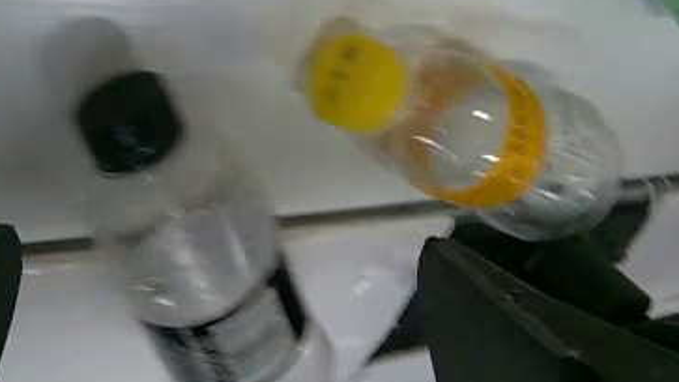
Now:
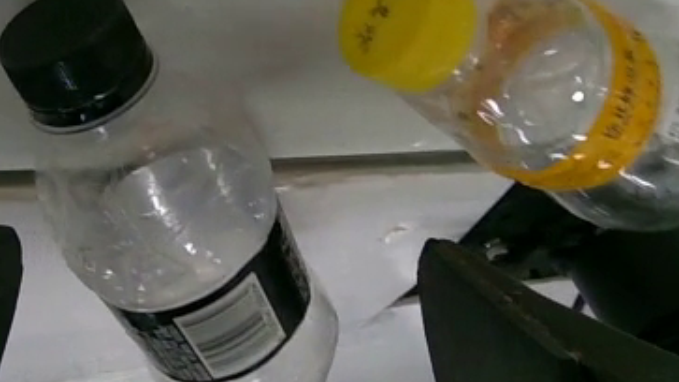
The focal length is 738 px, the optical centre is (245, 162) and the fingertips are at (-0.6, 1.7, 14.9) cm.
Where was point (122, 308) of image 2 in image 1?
[165, 325]
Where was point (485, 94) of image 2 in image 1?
[417, 131]
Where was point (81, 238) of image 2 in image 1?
[133, 264]
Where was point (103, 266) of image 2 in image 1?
[152, 286]
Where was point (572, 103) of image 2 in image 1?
[484, 133]
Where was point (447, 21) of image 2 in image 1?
[387, 79]
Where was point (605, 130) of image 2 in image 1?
[510, 147]
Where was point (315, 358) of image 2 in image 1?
out of view
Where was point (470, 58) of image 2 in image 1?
[406, 106]
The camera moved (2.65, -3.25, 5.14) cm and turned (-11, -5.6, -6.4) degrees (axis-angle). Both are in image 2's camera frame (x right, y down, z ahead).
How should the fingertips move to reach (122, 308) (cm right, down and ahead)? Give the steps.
Same point in image 1: (165, 325)
Lens distortion: small
Corrected for the turn = (165, 325) rotated by (11, 5.6, 6.4) degrees = (229, 175)
Parallax in y = 175 - 308 = -133 px
Pixels from centre = 175 - 162 = 13 px
Depth = (focal length × move down - pixels from centre × move ahead) / parallax = (738 × (-3.25) - 13 × 5.14) / (-133) = (-2398.5 - 66.82) / (-133) = -2465.32 / (-133) = 18.5 cm
Right of the camera = (x - centre x) × depth / focal length = (122 - 245) × 18.5 / 738 = -3.1 cm
Down from the camera = (y - centre y) × depth / focal length = (308 - 162) × 18.5 / 738 = 3.7 cm
Offset = (right, down, depth) - fingertips = (-3.1, 3.7, 18.5) - (-0.6, 1.7, 14.9) = (-2.5, 2.0, 3.6) cm
Between the fingers? no
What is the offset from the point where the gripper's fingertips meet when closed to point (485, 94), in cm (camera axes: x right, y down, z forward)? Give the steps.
Same point in image 1: (417, 131)
Lens distortion: small
Corrected for the turn = (417, 131) rotated by (11, 5.6, 6.4) degrees = (511, 8)
Parallax in y = 8 - 94 = -86 px
Pixels from centre = 8 - 162 = -154 px
Depth = (focal length × move down - pixels from centre × move ahead) / parallax = (738 × (-3.25) - (-154) × 5.14) / (-86) = (-2398.5 - (-791.56)) / (-86) = -1606.94 / (-86) = 18.7 cm
Right of the camera = (x - centre x) × depth / focal length = (485 - 245) × 18.7 / 738 = 6.1 cm
Down from the camera = (y - centre y) × depth / focal length = (94 - 162) × 18.7 / 738 = -1.7 cm
Offset = (right, down, depth) - fingertips = (6.1, -1.7, 18.7) - (-0.6, 1.7, 14.9) = (6.7, -3.4, 3.8) cm
Between the fingers? no
